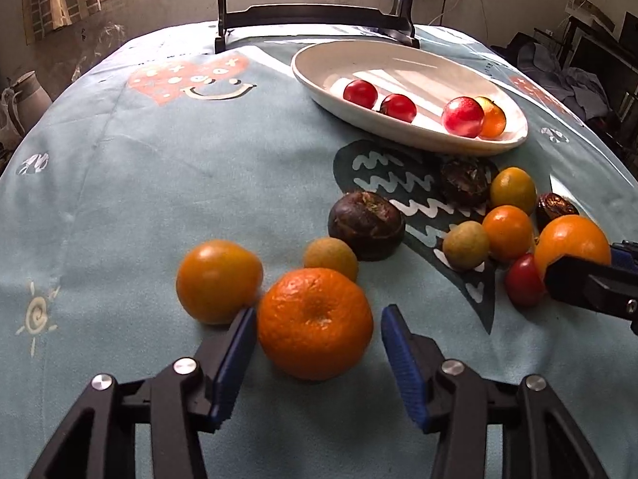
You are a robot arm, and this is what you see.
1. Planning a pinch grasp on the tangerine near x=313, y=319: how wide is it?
About 4 cm.
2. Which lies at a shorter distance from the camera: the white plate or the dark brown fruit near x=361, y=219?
The dark brown fruit is closer.
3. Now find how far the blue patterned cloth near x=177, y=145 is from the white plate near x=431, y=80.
Just about 32 cm.
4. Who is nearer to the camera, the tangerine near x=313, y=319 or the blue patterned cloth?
That's the tangerine.
